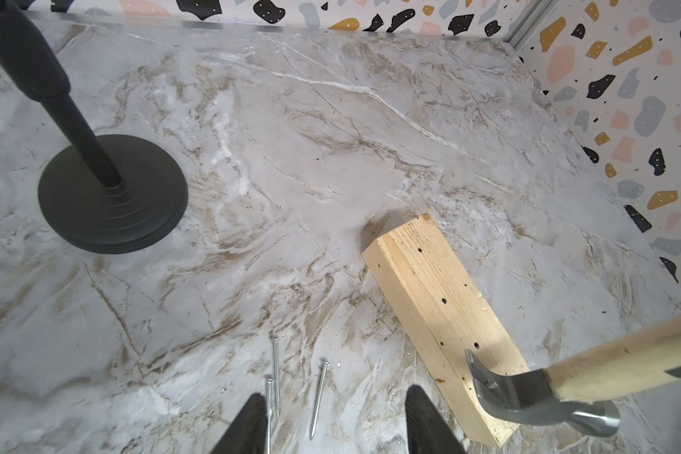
Q1. Tell me the horizontal and vertical moves to align the end effector with the black stand located at (112,185). Report lengths in cm. A rough figure will do.
A1. Left by 19 cm; up by 3 cm.

Q2. Operator check: the hammer left or right of TCP?
A2. Right.

Q3. Still short of the nail located at (324,361) after the jaws advance 20 cm straight ahead? Answer yes or no.
A3. No.

Q4. Moving forward 37 cm along where it's aimed, does the hand stay short of the black stand located at (112,185)? Answer yes or no.
A4. No.

